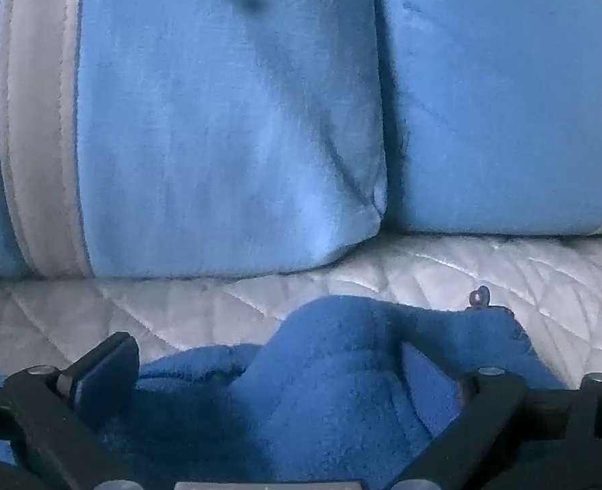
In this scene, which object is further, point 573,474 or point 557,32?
point 557,32

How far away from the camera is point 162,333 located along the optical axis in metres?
0.248

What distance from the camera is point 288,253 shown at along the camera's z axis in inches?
11.09

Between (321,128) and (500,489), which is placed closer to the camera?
(500,489)

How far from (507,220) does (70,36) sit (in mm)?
284

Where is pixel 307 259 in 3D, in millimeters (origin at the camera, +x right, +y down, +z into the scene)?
(4, 8, 286)

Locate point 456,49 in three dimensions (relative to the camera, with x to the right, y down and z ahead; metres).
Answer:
(0.094, -0.114, 0.274)

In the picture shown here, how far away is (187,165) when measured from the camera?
0.248 meters

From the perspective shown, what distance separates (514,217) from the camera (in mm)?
316

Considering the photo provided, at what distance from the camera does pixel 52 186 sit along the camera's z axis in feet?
0.775

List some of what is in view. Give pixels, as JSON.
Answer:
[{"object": "garment", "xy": [332, 387]}]

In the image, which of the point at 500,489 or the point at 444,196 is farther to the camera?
the point at 444,196

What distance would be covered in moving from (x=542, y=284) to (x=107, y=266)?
0.265 metres

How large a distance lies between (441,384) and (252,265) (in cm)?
18.6

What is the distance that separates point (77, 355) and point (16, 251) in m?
0.073

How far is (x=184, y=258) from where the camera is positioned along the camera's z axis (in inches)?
10.81

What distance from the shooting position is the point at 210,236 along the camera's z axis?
270mm

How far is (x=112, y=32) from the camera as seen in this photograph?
0.712ft
